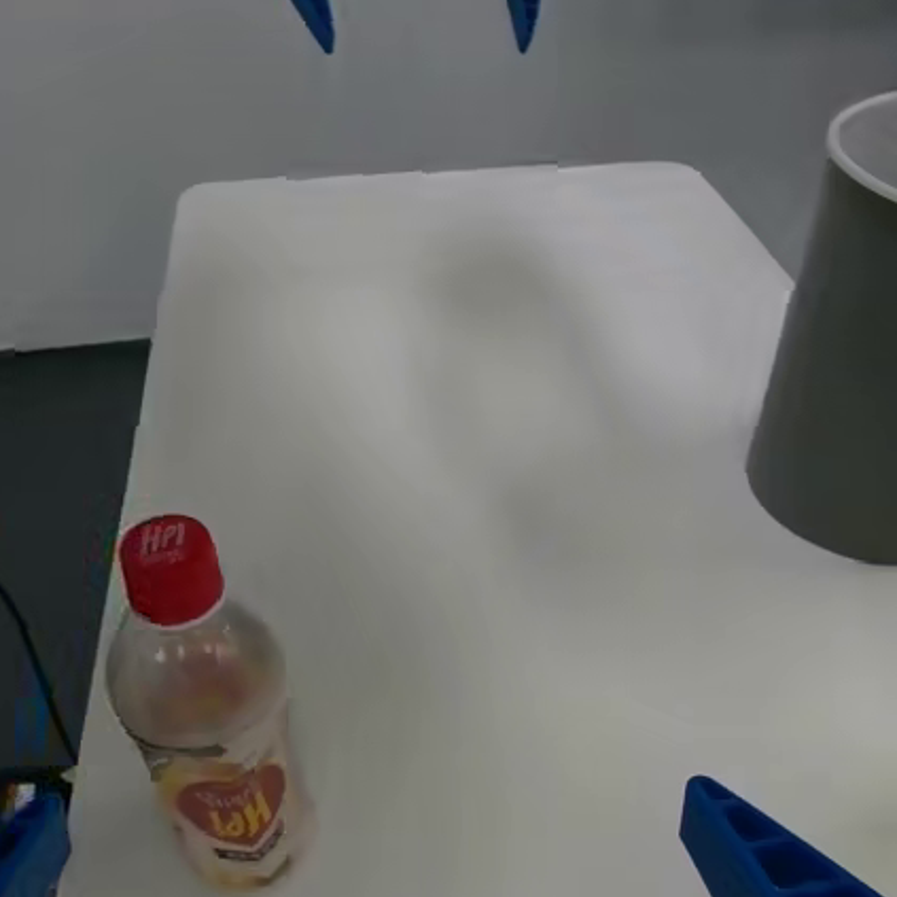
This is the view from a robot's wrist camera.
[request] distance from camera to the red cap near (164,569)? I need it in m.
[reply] 0.260 meters
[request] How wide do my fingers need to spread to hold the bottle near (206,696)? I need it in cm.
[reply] 5.9 centimeters
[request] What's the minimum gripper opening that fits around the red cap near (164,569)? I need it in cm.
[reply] 2.9 centimeters
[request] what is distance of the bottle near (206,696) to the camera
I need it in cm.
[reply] 29.0 centimeters
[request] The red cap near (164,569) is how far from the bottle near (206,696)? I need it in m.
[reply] 0.054 meters
